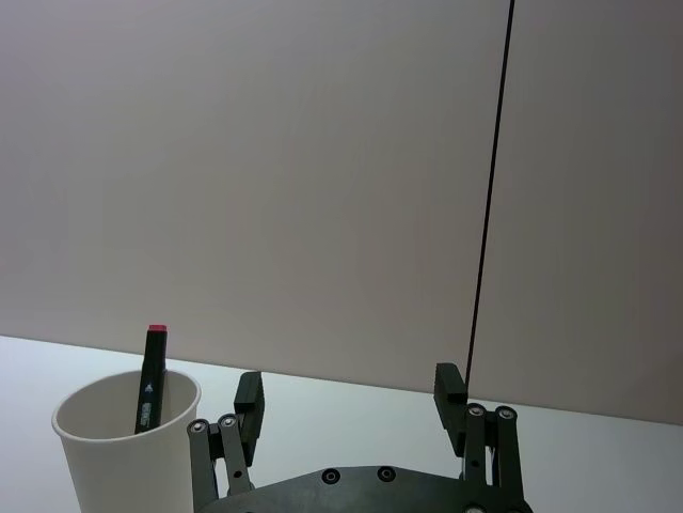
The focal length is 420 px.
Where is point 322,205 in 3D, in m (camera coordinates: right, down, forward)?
(-0.018, -0.059, 0.482)

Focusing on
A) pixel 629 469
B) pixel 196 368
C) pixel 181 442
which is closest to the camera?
pixel 181 442

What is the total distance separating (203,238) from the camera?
1.697ft

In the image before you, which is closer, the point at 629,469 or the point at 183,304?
the point at 629,469

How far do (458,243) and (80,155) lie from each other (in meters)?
0.47

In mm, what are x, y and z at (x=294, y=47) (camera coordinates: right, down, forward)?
(-48, -224, 447)

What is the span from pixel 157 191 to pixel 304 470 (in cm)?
35.9

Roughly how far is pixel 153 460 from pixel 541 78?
1.519 ft

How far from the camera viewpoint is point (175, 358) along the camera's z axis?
0.56 meters

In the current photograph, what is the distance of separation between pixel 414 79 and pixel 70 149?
423mm

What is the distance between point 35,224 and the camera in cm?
55.2

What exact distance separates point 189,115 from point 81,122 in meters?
0.14

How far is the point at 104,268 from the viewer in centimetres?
55.0

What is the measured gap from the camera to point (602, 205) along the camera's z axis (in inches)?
16.85

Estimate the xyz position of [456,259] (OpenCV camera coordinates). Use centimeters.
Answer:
(13.1, 0.3, 47.0)

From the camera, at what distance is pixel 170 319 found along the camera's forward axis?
55.2 centimetres

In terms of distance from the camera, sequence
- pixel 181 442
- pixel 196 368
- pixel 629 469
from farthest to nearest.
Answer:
pixel 196 368
pixel 629 469
pixel 181 442

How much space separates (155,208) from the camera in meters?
0.52

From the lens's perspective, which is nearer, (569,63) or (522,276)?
(569,63)

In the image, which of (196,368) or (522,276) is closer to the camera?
(522,276)

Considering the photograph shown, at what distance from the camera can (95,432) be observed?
295 millimetres

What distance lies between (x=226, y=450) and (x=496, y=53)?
1.419 feet

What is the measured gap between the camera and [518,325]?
474mm
